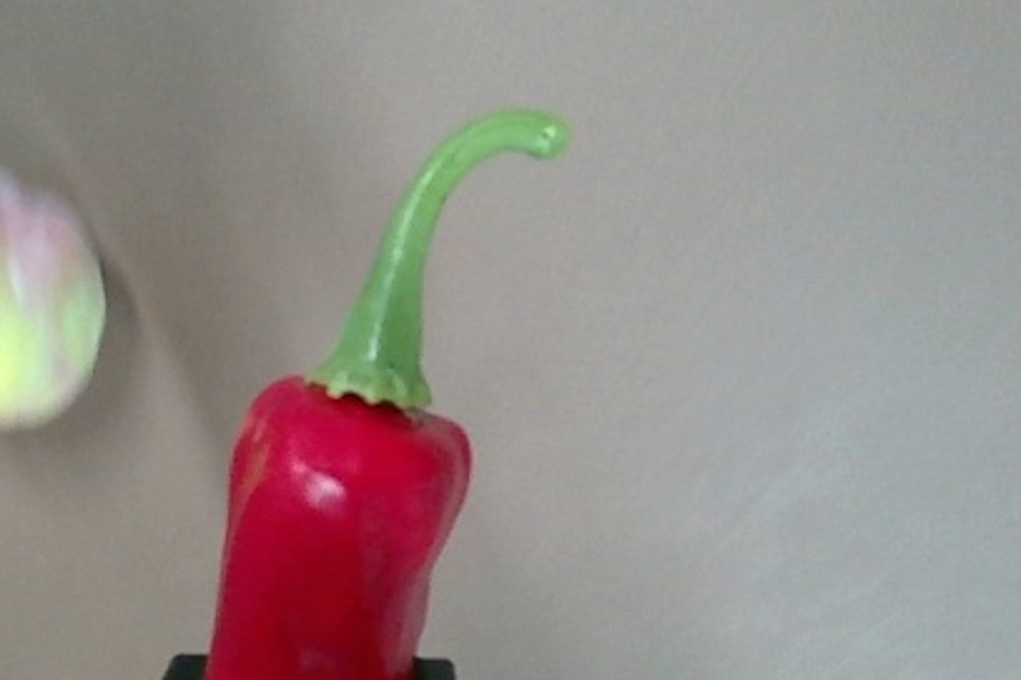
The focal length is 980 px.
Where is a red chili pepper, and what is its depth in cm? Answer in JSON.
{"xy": [349, 480], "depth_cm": 12.9}
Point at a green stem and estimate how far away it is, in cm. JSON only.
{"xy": [372, 362], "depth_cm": 14.1}
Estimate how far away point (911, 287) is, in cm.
28.0
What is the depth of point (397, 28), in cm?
28.5
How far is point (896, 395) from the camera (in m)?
0.29
